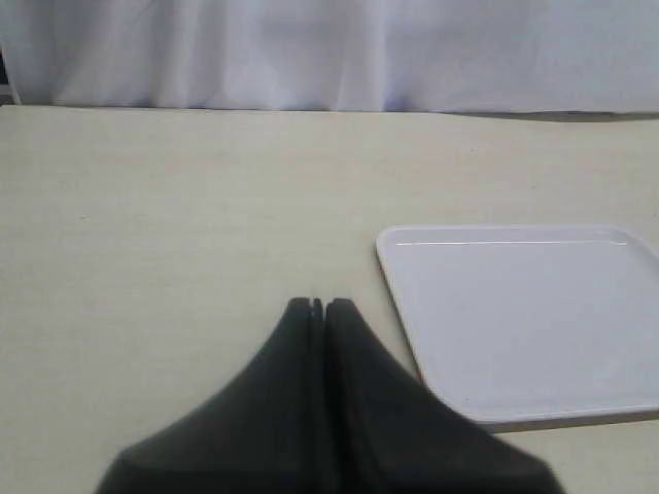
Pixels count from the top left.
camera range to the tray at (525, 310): 39.4 centimeters.
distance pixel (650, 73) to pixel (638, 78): 1.6 centimeters.
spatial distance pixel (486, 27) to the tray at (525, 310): 40.4 centimeters.
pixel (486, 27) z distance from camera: 64.3 centimeters.
